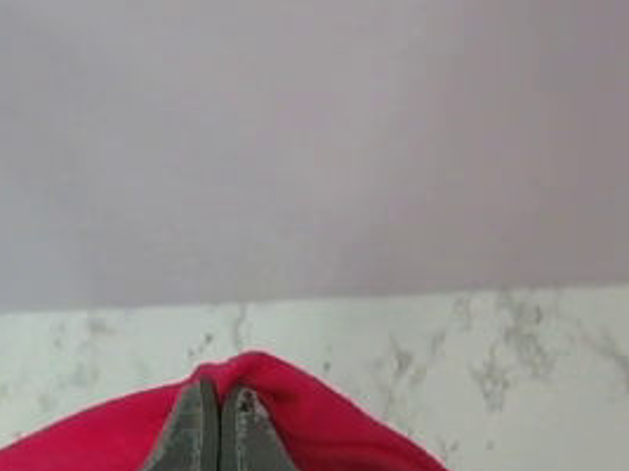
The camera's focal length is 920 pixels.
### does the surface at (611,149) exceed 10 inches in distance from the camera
yes

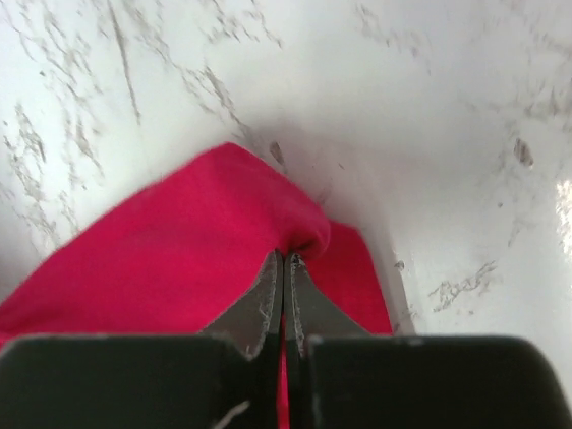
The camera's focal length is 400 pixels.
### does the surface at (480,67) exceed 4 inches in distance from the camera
yes

